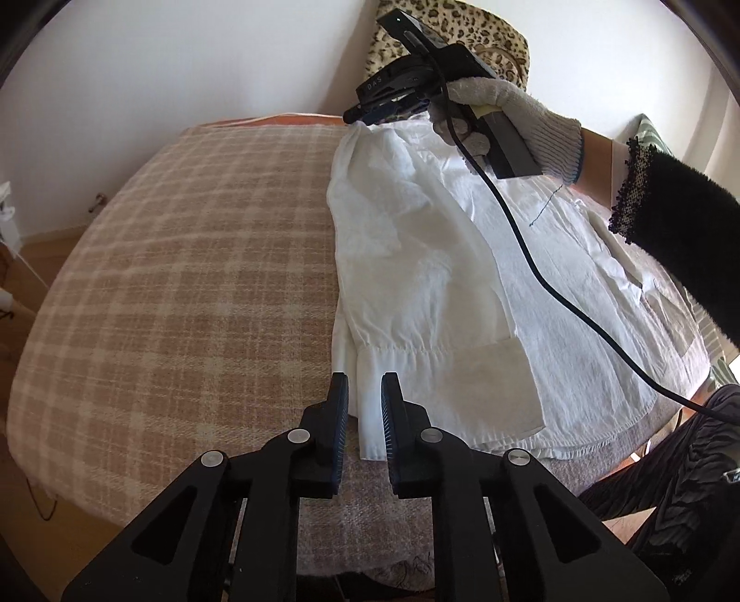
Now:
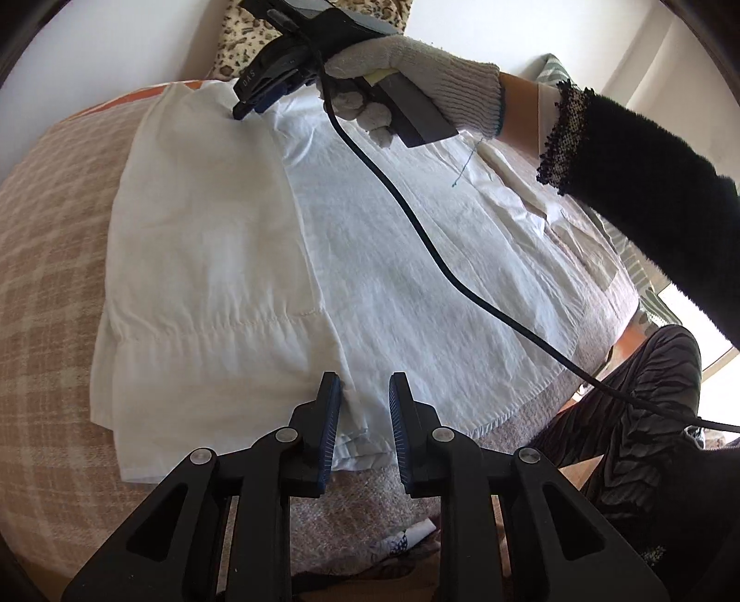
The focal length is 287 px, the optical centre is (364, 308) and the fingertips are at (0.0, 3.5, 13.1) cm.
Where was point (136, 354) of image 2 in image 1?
[379, 359]
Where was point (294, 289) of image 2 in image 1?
[495, 328]
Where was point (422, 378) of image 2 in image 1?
[566, 404]
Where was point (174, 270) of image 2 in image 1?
[403, 295]
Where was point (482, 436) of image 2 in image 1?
[594, 452]
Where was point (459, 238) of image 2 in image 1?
[585, 303]
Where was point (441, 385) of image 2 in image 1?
[575, 411]
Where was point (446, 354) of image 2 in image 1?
[578, 390]
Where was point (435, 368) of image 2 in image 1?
[572, 398]
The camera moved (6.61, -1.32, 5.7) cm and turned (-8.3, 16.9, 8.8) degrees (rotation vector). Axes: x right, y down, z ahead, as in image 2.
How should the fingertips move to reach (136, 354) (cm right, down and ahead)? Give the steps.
Same point in image 1: (379, 359)
Lens distortion: too large to triangulate
Depth: about 9.7 cm
Right of the camera: about -10.1 cm
Down from the camera: about 2.0 cm
Offset = (right, down, depth) - fingertips = (-10.1, 2.0, 9.7) - (0.0, 3.5, 13.1) = (-10.1, -1.5, -3.4) cm
Between the fingers? no
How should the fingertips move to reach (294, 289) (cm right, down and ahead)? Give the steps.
Same point in image 1: (495, 328)
Lens distortion: too large to triangulate
Depth: about 13.9 cm
Right of the camera = (x - centre x) * depth / focal length = (294 - 364) * 13.9 / 287 = -3.4 cm
Down from the camera = (y - centre y) * depth / focal length = (289 - 308) * 13.9 / 287 = -0.9 cm
Offset = (right, down, depth) - fingertips = (-3.4, -0.9, 13.9) - (0.0, 3.5, 13.1) = (-3.4, -4.4, 0.8) cm
Between the fingers? no
